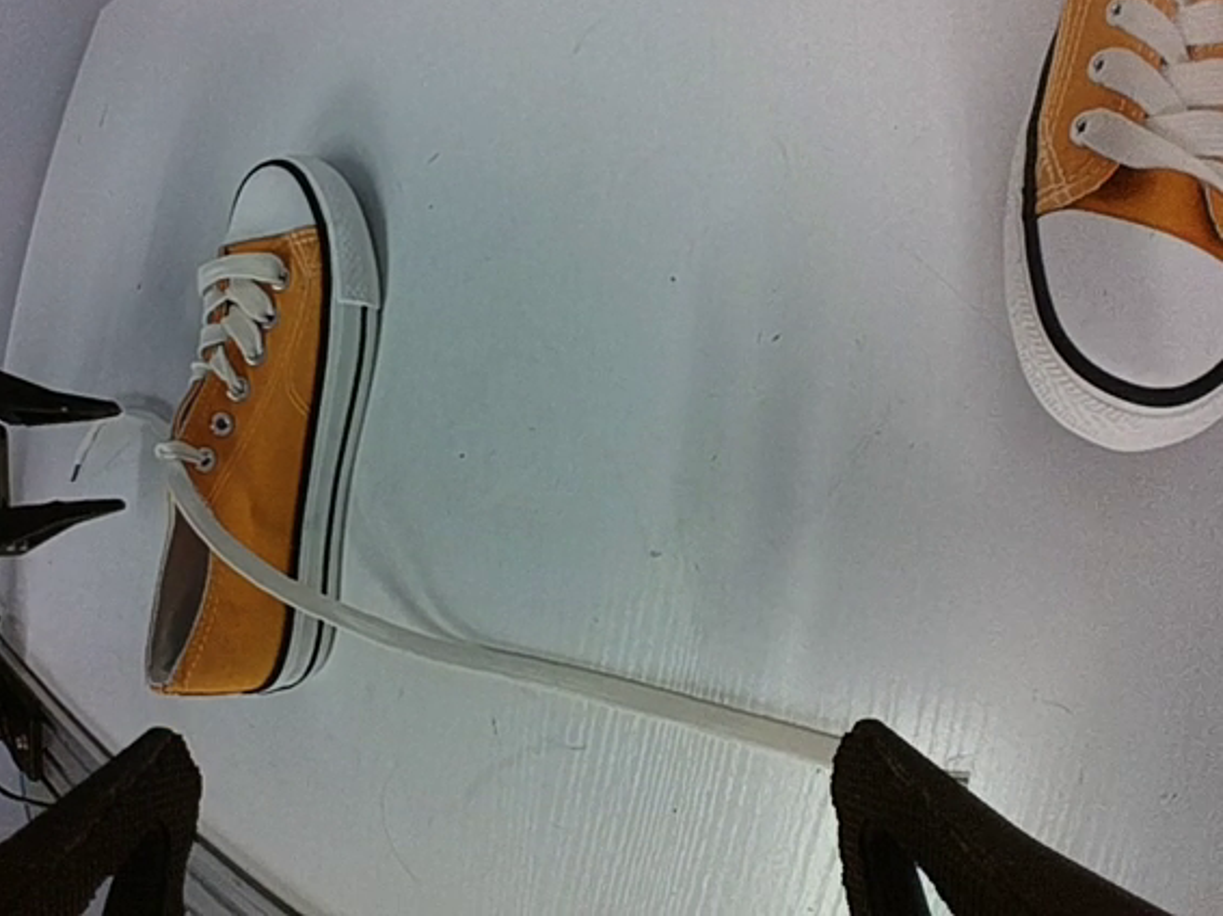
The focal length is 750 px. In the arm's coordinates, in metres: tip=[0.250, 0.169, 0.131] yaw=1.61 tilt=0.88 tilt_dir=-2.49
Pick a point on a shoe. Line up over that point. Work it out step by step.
Shoe: pixel (1116, 208)
Going straight down, the gripper lands at: (786, 651)
Offset right in the image ≈ 0.103 m
Offset up in the image ≈ 0.098 m
Image right, in the arm's axes = (cos(yaw), sin(yaw)) = (cos(1.61), sin(1.61)) = (-0.039, 0.999)
Image up, in the arm's axes = (-sin(yaw), cos(yaw)) = (-0.999, -0.039)
Move = offset right × image right + offset up × image up = 0.103 × (-0.039, 0.999) + 0.098 × (-0.999, -0.039) = (-0.102, 0.099) m
Target = tip + move = (0.250, 0.169) + (-0.102, 0.099) = (0.148, 0.268) m
Distance to move = √((-0.102)² + 0.099²) = 0.142 m
Lined up to begin with (within 0.02 m)? 0.142 ≥ 0.02, so no
